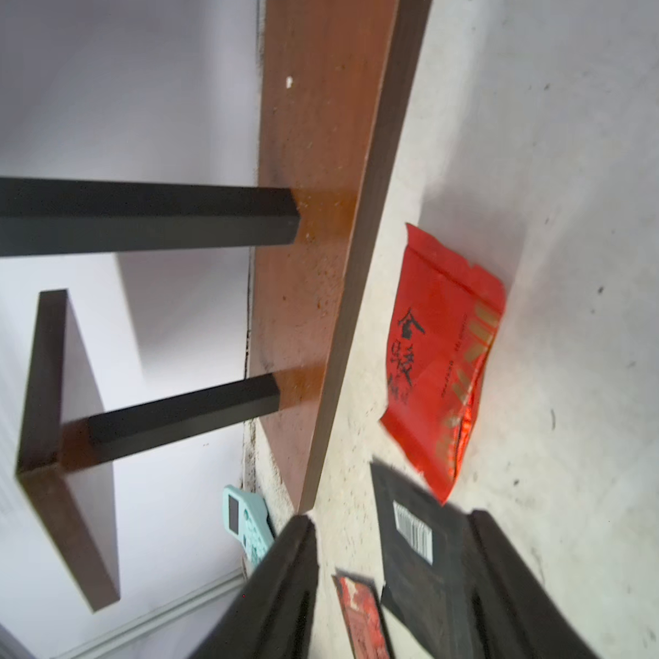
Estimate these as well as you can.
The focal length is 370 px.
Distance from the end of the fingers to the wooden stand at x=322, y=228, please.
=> 16 cm
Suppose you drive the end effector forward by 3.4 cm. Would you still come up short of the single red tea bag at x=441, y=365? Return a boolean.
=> True
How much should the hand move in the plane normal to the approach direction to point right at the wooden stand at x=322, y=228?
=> Left: 4 cm and up: 4 cm
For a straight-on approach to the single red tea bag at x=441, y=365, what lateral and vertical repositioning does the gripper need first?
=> Right: 2 cm and up: 1 cm
